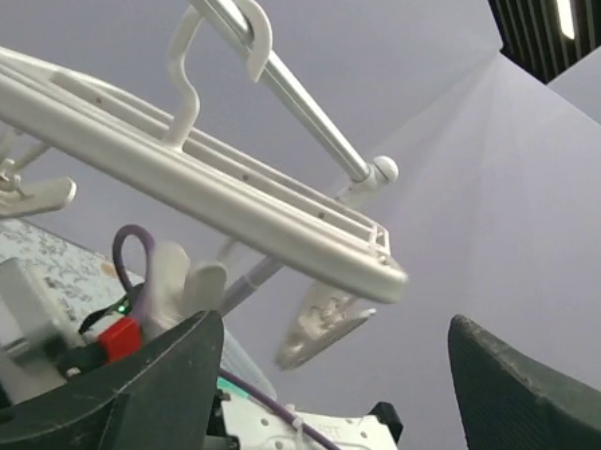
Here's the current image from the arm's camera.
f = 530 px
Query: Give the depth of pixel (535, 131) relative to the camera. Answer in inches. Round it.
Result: Depth: 42in.
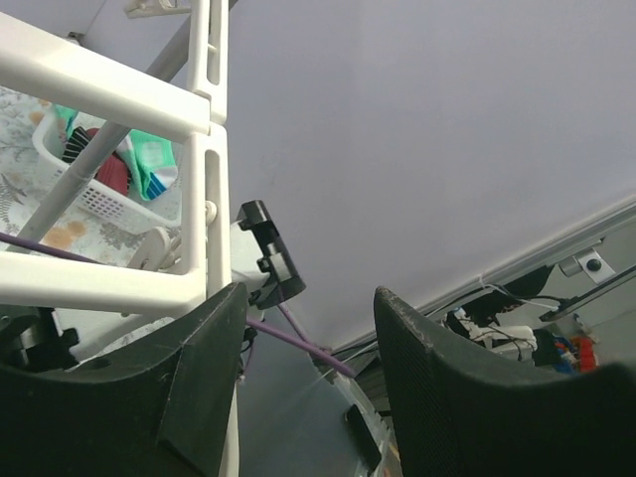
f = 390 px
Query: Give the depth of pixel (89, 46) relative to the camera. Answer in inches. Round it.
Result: Depth: 39in.
